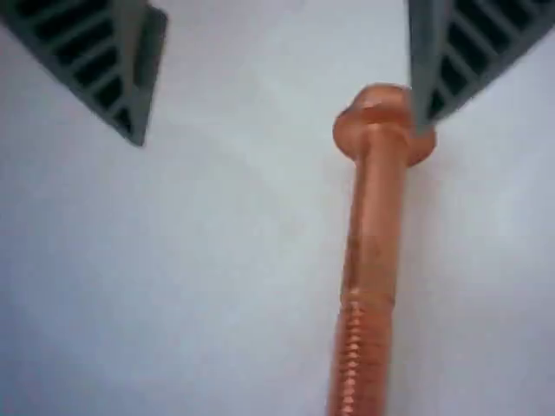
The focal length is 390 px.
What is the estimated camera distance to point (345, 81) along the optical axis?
0.515ft

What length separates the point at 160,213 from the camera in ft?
0.595

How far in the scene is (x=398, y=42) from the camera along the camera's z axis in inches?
6.06

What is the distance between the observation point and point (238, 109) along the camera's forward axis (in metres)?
0.159

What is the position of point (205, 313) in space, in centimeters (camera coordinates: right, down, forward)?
(-3.6, 6.3, 22.7)

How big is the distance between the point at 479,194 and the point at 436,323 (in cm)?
8.3

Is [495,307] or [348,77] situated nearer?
[348,77]

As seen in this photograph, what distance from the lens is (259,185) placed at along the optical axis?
0.574 ft

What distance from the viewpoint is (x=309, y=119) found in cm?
16.1

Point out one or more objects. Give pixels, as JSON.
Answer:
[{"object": "bolt", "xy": [372, 251]}]

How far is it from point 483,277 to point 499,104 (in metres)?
0.102

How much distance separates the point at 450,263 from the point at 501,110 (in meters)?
0.087

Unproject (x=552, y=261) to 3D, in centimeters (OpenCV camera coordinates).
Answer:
(15.3, 3.1, 21.2)

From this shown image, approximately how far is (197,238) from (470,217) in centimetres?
13.3

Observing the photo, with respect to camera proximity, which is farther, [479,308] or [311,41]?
[479,308]

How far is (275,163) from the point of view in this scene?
0.555ft

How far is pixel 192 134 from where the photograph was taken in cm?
16.3

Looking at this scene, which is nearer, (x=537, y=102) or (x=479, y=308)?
(x=537, y=102)
